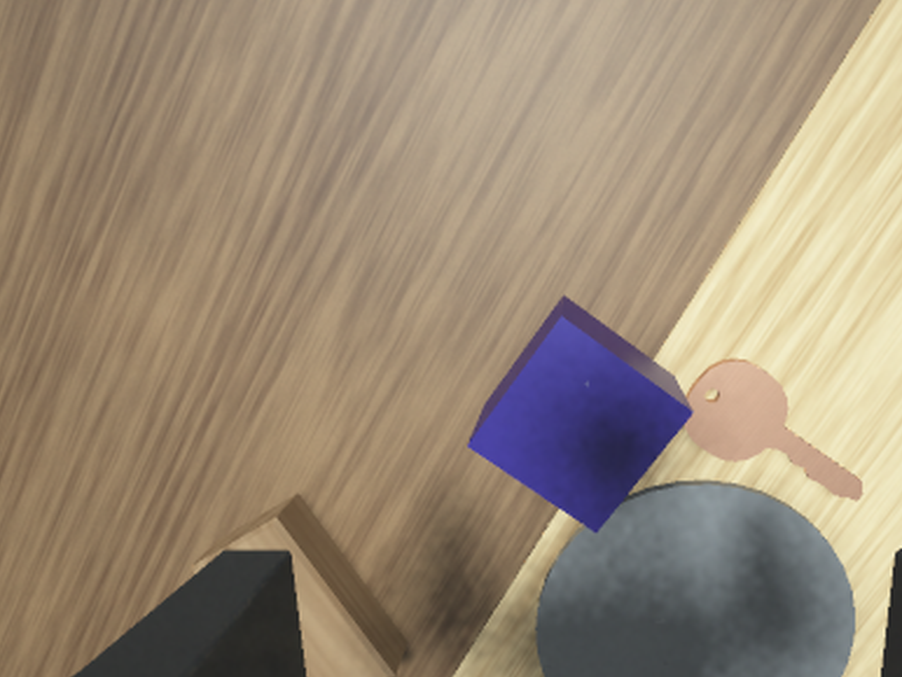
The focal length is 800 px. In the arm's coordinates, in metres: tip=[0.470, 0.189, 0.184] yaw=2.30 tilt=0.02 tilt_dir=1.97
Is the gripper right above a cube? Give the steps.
Cube: pixel (580, 416)
Going straight down, the gripper lands at: (582, 417)
Offset right in the picture ≈ 0.000 m
Offset up in the picture ≈ 0.000 m
Picture right, in the arm's axes = (cos(yaw), sin(yaw)) = (cos(2.30), sin(2.30)) = (-0.666, 0.746)
Picture up, in the arm's axes = (-sin(yaw), cos(yaw)) = (-0.746, -0.666)
Move = offset right * picture right + offset up * picture up = 0.000 * (-0.666, 0.746) + 0.000 * (-0.746, -0.666) = (0.000, 0.000) m
Target = tip + move = (0.470, 0.189) + (0.000, 0.000) = (0.470, 0.189) m
Distance to move = sqrt(0.000^2 + 0.000^2) = 0.000 m
Lined up (within 0.02 m)? 0.000 < 0.02, so yes
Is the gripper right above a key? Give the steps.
Key: pixel (755, 423)
Going straight down, the gripper lands at: (582, 417)
Offset right in the picture ≈ 0.048 m
Offset up in the picture ≈ -0.012 m
Picture right, in the arm's axes = (cos(yaw), sin(yaw)) = (cos(2.30), sin(2.30)) = (-0.666, 0.746)
Picture up, in the arm's axes = (-sin(yaw), cos(yaw)) = (-0.746, -0.666)
Move = offset right * picture right + offset up * picture up = 0.048 * (-0.666, 0.746) + (-0.012) * (-0.746, -0.666) = (-0.023, 0.044) m
Target = tip + move = (0.470, 0.189) + (-0.023, 0.044) = (0.447, 0.233) m
Distance to move = sqrt((-0.023)^2 + 0.044^2) = 0.050 m
Lined up (within 0.02 m)? 0.050 >= 0.02, so no
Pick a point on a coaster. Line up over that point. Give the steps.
Coaster: pixel (695, 624)
Going straight down, the gripper lands at: (582, 417)
Offset right in the picture ≈ 0.033 m
Offset up in the picture ≈ -0.074 m
Picture right, in the arm's axes = (cos(yaw), sin(yaw)) = (cos(2.30), sin(2.30)) = (-0.666, 0.746)
Picture up, in the arm's axes = (-sin(yaw), cos(yaw)) = (-0.746, -0.666)
Move = offset right * picture right + offset up * picture up = 0.033 * (-0.666, 0.746) + (-0.074) * (-0.746, -0.666) = (0.033, 0.074) m
Target = tip + move = (0.470, 0.189) + (0.033, 0.074) = (0.503, 0.263) m
Distance to move = sqrt(0.033^2 + 0.074^2) = 0.081 m
Lined up before the move (within 0.02 m)? 0.081 >= 0.02, so no
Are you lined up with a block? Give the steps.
Block: pixel (328, 603)
Going straight down, the gripper lands at: (582, 417)
Offset right in the picture ≈ -0.070 m
Offset up in the picture ≈ -0.058 m
Picture right, in the arm's axes = (cos(yaw), sin(yaw)) = (cos(2.30), sin(2.30)) = (-0.666, 0.746)
Picture up, in the arm's axes = (-sin(yaw), cos(yaw)) = (-0.746, -0.666)
Move = offset right * picture right + offset up * picture up = -0.070 * (-0.666, 0.746) + (-0.058) * (-0.746, -0.666) = (0.090, -0.014) m
Target = tip + move = (0.470, 0.189) + (0.090, -0.014) = (0.560, 0.175) m
Distance to move = sqrt(0.090^2 + (-0.014)^2) = 0.091 m
Lined up (within 0.02 m)? 0.091 >= 0.02, so no
